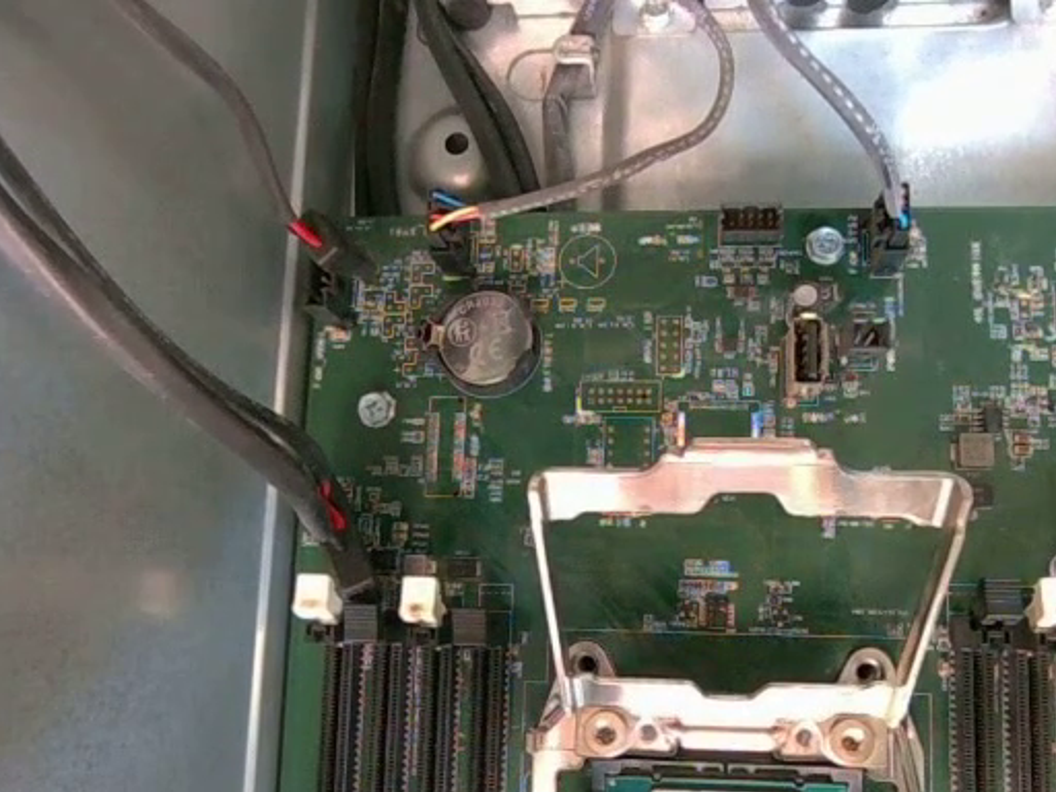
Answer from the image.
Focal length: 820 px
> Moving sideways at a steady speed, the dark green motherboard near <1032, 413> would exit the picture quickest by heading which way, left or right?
right
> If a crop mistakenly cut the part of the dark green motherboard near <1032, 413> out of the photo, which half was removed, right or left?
right
